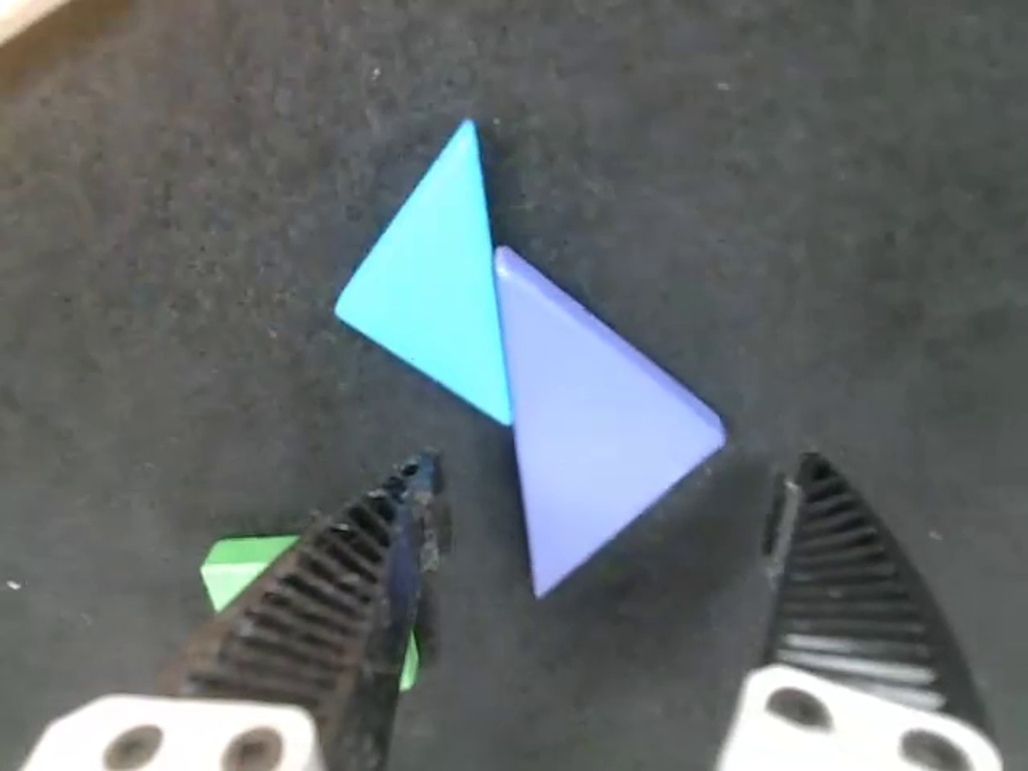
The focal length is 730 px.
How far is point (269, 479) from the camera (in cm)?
13.8
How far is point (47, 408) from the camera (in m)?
0.130
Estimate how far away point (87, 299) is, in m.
0.120
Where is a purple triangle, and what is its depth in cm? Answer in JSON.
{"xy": [590, 412], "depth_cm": 12.4}
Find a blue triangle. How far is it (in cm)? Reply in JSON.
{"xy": [428, 288], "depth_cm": 11.3}
